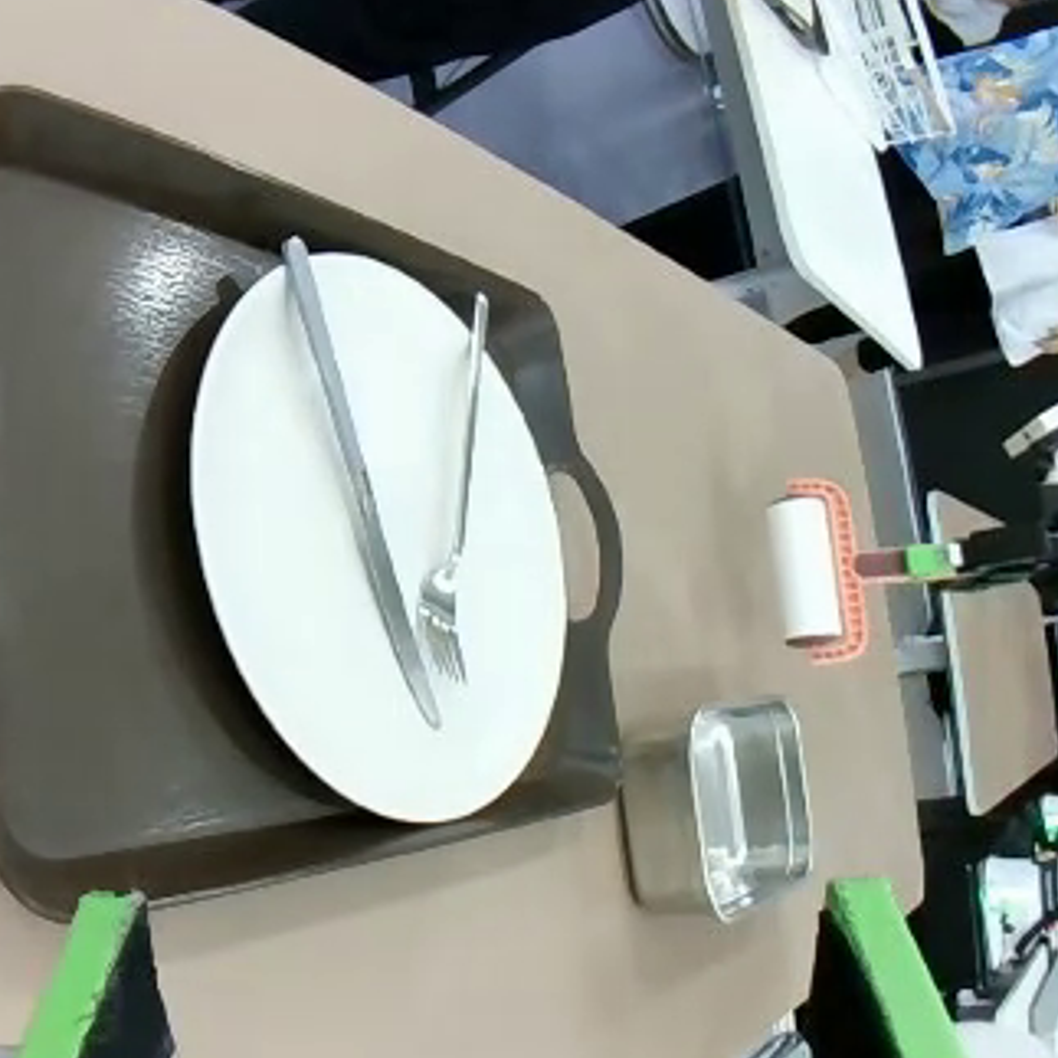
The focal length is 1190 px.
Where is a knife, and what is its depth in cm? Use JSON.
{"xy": [365, 519], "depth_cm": 50.8}
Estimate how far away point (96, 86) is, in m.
0.441
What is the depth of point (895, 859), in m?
1.120
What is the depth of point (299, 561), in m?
0.477
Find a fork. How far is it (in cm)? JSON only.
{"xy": [440, 594], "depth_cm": 55.2}
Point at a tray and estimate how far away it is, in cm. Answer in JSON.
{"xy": [132, 768], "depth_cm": 40.8}
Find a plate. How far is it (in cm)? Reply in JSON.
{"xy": [286, 578], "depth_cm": 46.7}
